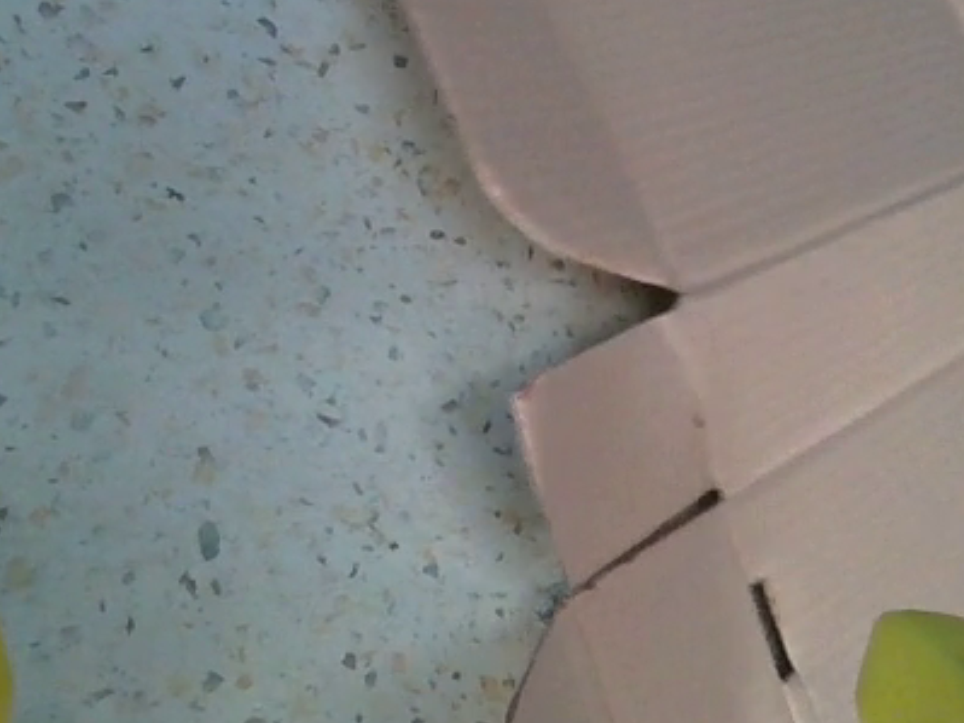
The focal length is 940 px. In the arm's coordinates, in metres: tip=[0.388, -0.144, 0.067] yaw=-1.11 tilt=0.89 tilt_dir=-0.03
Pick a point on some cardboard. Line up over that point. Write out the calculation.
Cardboard: at (747, 64)
Going straight down, the gripper lands at: (246, 629)
Offset right in the image ≈ 0.115 m
Offset up in the image ≈ 0.125 m
Image right, in the arm's axes = (cos(yaw), sin(yaw)) = (cos(-1.11), sin(-1.11)) = (0.445, -0.896)
Image up, in the arm's axes = (-sin(yaw), cos(yaw)) = (0.896, 0.445)
Move = offset right * image right + offset up * image up = 0.115 * (0.445, -0.896) + 0.125 * (0.896, 0.445) = (0.163, -0.047) m
Goal = tip + move = (0.388, -0.144) + (0.163, -0.047) = (0.551, -0.191) m
Distance to move = sqrt(0.163^2 + (-0.047)^2) = 0.170 m
Lined up before moving (within 0.02 m)? 0.170 >= 0.02, so no
